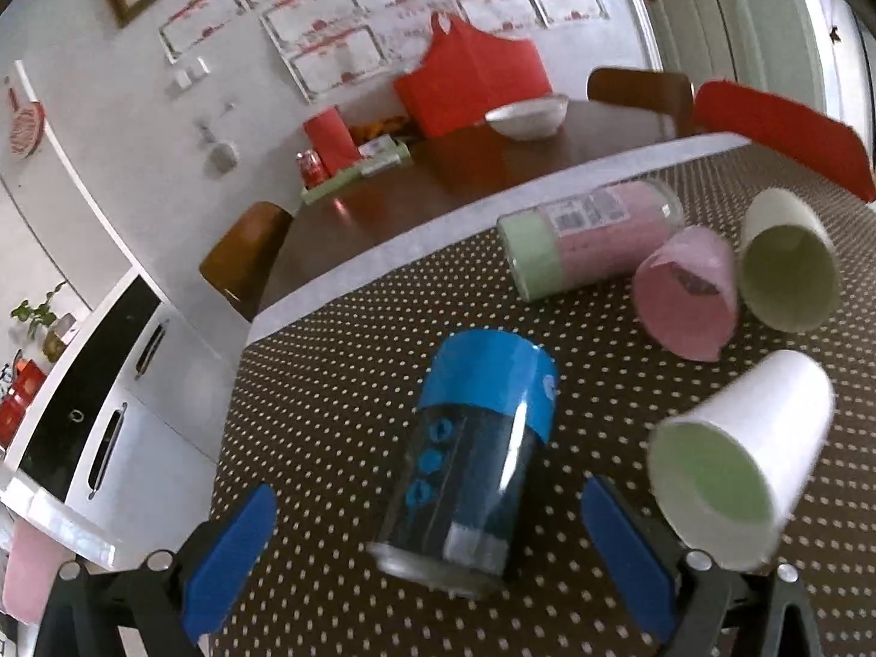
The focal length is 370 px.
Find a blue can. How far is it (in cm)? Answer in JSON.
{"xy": [485, 409], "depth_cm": 14.8}
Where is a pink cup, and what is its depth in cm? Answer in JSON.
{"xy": [683, 289], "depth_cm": 16.7}
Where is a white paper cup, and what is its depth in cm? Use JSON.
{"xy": [717, 507], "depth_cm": 11.8}
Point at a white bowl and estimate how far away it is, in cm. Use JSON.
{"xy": [526, 121], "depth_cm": 53.8}
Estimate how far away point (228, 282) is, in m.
0.613
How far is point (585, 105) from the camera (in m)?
0.671
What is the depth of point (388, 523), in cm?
13.3
